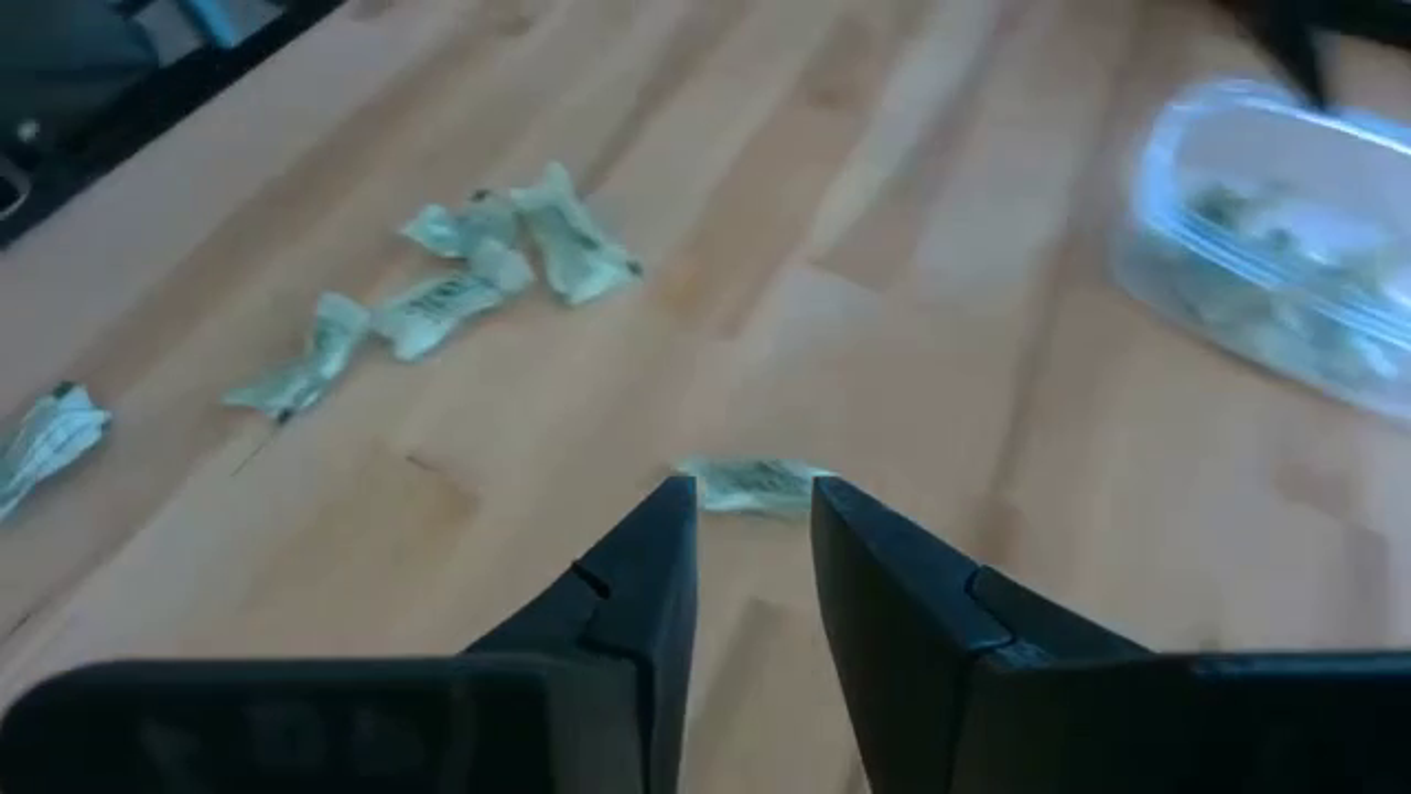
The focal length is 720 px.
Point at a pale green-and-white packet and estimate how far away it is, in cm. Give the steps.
Pixel: (287, 389)
Opposite edges: (260, 410), (361, 305)
Size in pixels = sqrt((361 - 260)^2 + (410 - 305)^2) = 146 px
Actual size ≈ 4.8 cm
Depth = focal length * actual size / size in pixels = 720 * 4.8 / 146 = 23.7 cm
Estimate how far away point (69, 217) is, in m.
0.282
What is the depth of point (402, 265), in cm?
27.4
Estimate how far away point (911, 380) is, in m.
0.253
